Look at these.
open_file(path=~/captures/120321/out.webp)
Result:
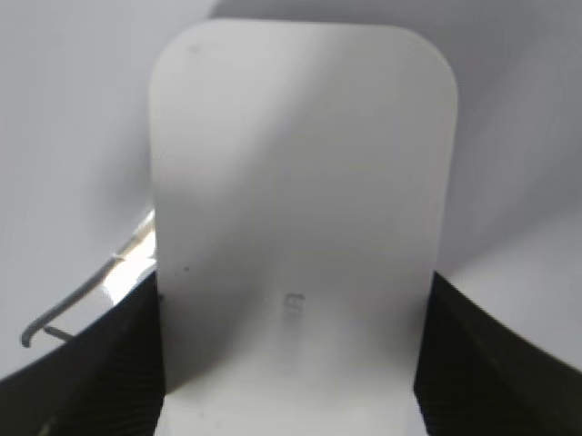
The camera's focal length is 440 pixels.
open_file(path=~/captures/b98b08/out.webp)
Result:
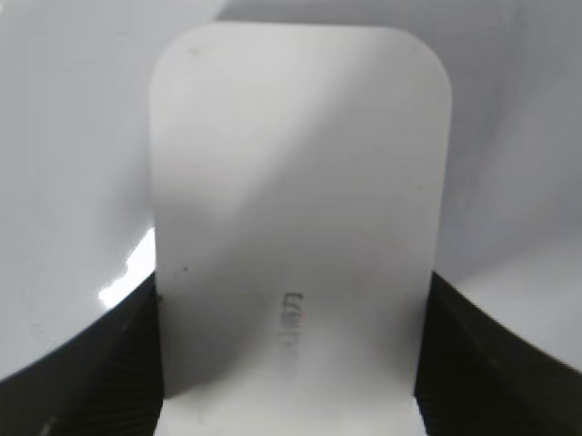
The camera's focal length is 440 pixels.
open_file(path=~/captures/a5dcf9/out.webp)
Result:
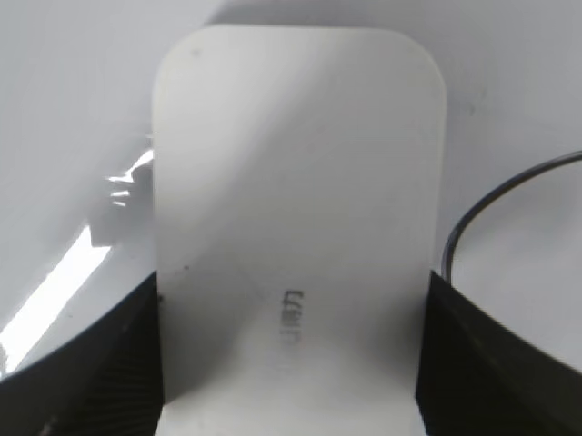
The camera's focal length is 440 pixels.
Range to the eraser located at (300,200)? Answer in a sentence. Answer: Relative to the camera, the eraser located at (300,200) sits at a depth of 10 cm.
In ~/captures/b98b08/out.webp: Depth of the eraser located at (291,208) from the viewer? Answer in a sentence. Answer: The depth of the eraser located at (291,208) is 10 cm.
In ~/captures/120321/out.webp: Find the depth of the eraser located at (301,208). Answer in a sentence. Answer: From where the picture was taken, the eraser located at (301,208) is about 10 cm away.
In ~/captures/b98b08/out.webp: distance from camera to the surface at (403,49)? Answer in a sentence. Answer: The surface at (403,49) sits 9 cm from the camera.
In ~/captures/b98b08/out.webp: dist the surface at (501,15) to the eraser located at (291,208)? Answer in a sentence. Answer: Between the surface at (501,15) and the eraser located at (291,208), the distance is 7 cm.
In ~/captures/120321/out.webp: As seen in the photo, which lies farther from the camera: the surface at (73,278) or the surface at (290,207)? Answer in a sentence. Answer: From the camera's viewpoint, the farther of the surface at (73,278) and the surface at (290,207) is the surface at (73,278).
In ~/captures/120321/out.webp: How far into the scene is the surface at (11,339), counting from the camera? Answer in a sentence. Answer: The surface at (11,339) has a depth from the camera of 16 cm.
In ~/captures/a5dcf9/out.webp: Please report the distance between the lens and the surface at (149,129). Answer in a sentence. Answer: The depth of the surface at (149,129) is 13 cm.
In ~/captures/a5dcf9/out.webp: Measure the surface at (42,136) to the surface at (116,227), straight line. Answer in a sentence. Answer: As the crow flies, the surface at (42,136) to the surface at (116,227) is 3 cm.
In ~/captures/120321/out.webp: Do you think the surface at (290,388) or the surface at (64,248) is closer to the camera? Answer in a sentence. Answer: Of the surface at (290,388) and the surface at (64,248), the camera is closer to the surface at (290,388).
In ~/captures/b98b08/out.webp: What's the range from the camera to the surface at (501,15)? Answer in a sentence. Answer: The distance between the lens and the surface at (501,15) is 11 cm.
